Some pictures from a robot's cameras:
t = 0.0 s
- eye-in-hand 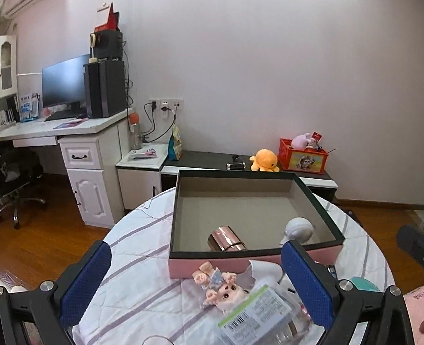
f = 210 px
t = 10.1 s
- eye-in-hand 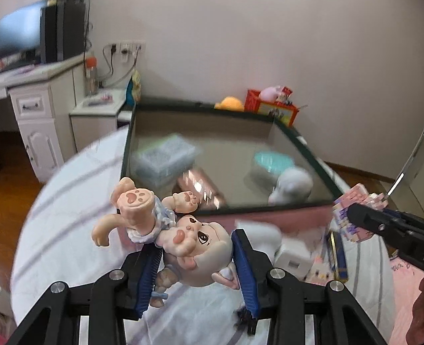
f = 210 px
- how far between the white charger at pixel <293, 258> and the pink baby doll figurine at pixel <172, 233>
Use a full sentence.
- Measured point to point, the white charger at pixel <293, 258> and the pink baby doll figurine at pixel <172, 233> are 14.6 cm apart.
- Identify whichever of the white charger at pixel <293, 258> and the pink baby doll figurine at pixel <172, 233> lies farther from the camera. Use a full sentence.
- In this photo, of the white charger at pixel <293, 258> and the pink baby doll figurine at pixel <172, 233>, the more distant one is the white charger.
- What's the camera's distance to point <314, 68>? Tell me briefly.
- Point <314, 68> is at a depth of 129.0 cm.
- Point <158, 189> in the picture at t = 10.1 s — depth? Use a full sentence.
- The range from the camera to point <158, 189> in the picture at t = 10.1 s is 24.7 cm.
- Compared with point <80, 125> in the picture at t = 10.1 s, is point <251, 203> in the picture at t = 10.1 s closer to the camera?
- yes
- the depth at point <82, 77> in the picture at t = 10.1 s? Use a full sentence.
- Looking through the camera, point <82, 77> in the picture at t = 10.1 s is about 99.5 cm away.
